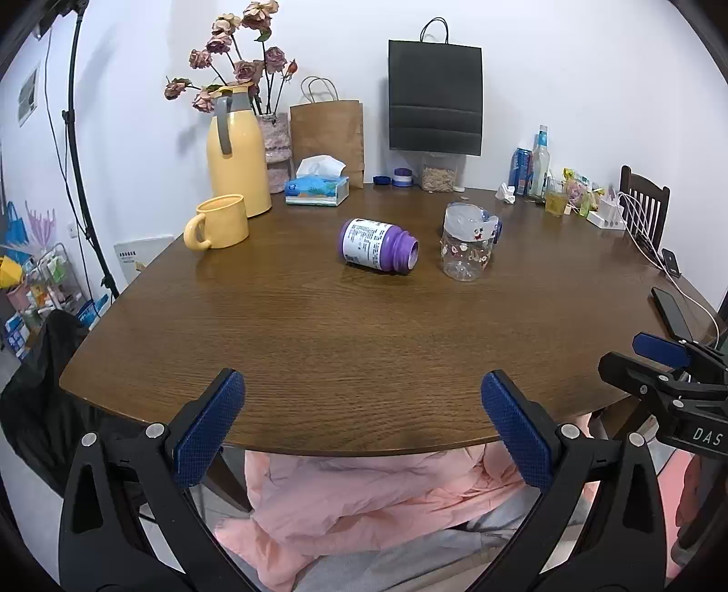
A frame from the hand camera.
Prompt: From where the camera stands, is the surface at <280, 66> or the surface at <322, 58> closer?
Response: surface at <280, 66>

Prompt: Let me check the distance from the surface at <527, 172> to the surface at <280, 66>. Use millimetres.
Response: 792

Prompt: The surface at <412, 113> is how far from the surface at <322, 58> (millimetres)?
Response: 326

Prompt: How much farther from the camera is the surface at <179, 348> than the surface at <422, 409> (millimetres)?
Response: 47

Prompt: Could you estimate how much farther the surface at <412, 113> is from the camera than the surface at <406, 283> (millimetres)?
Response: 249

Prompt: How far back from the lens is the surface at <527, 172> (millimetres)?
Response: 745

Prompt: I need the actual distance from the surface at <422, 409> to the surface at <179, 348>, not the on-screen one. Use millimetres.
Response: 258

